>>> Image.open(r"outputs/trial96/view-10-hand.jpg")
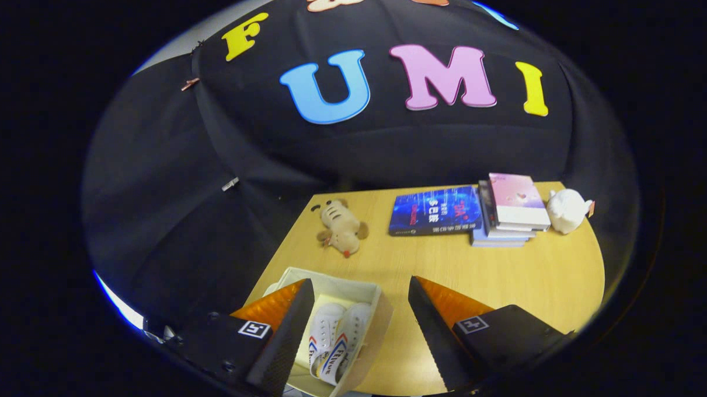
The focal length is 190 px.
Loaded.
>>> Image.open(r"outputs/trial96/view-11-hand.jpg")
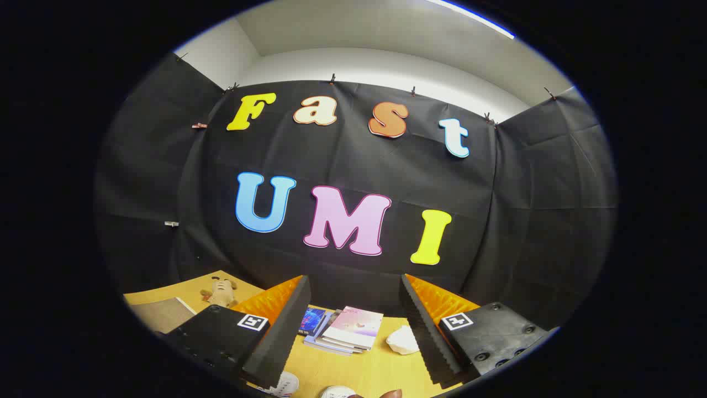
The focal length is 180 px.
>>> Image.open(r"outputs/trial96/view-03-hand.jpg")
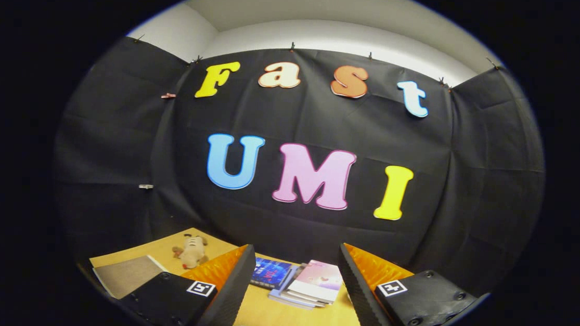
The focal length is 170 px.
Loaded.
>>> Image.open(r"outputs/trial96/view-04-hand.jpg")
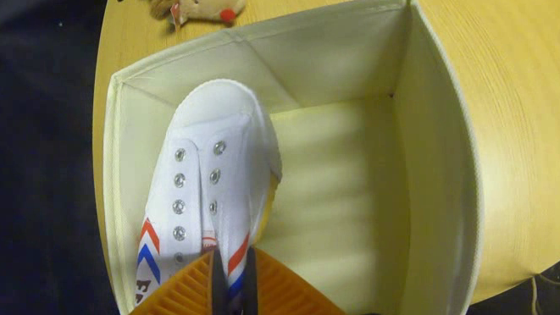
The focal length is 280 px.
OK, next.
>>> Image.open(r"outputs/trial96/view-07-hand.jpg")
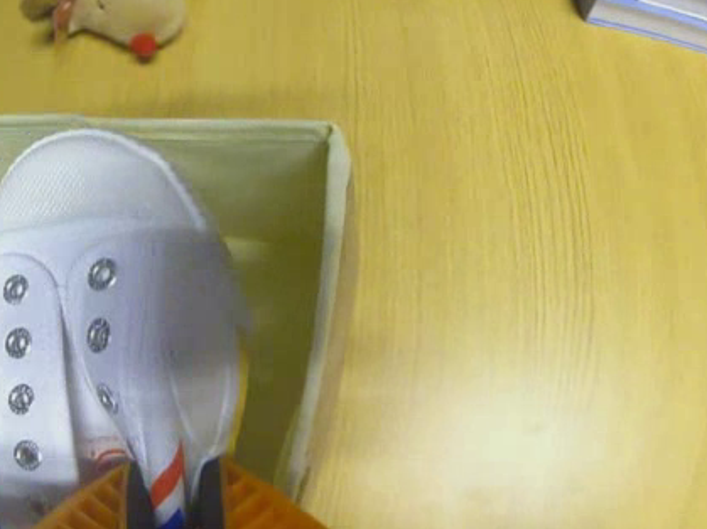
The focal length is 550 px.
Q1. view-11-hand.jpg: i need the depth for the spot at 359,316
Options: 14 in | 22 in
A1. 22 in

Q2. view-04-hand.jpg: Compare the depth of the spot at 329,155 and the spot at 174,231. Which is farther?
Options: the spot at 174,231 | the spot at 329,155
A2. the spot at 329,155

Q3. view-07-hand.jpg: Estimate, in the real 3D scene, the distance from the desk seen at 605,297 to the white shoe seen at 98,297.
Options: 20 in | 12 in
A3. 12 in

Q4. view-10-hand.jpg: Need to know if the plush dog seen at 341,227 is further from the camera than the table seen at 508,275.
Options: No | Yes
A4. Yes

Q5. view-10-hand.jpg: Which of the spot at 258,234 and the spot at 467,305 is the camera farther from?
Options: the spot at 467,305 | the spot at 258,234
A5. the spot at 258,234

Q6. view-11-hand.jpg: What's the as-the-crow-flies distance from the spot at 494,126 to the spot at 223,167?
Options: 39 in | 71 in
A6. 71 in

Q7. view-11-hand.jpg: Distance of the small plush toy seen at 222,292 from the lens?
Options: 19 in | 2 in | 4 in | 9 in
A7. 19 in

